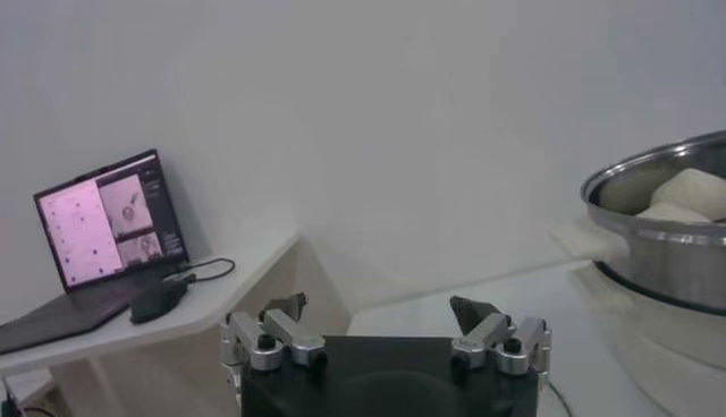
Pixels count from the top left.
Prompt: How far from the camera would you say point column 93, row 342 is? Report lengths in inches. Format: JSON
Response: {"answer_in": 19.8}

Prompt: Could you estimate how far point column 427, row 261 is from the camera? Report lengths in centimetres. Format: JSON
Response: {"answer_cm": 74.9}

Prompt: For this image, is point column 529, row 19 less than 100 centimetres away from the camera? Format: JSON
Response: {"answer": true}

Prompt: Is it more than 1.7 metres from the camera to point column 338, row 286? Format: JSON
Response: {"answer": false}

